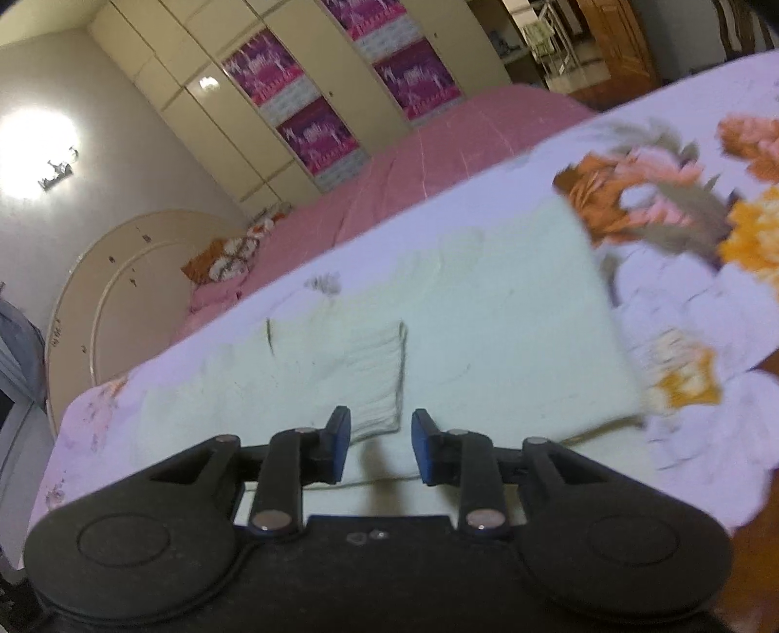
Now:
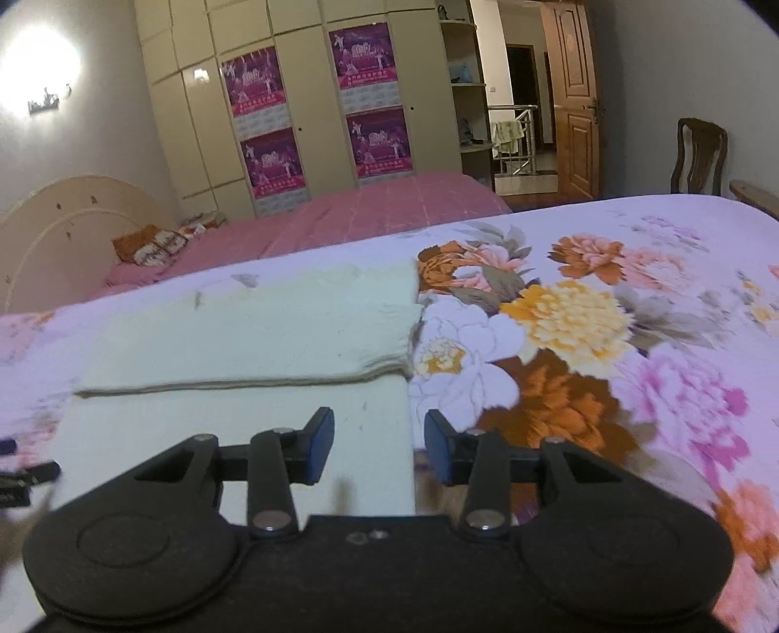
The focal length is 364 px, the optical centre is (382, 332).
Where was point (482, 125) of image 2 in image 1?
[512, 31]
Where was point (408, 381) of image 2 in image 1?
[642, 431]
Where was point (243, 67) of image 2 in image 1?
[245, 58]
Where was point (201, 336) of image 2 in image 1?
[285, 390]
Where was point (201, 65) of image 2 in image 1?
[203, 74]
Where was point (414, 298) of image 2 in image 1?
[593, 261]
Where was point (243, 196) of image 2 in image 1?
[300, 178]
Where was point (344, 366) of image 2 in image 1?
[528, 426]
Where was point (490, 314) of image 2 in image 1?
[715, 268]
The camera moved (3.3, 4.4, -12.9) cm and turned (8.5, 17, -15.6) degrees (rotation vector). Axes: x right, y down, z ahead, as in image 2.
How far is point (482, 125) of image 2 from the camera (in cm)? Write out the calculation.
Same point in image 1: (512, 31)
Lens distortion: too large to triangulate
Depth ~ 251.7 cm
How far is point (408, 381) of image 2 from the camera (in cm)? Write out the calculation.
Same point in image 1: (642, 431)
Lens distortion: too large to triangulate
Depth ~ 25.3 cm
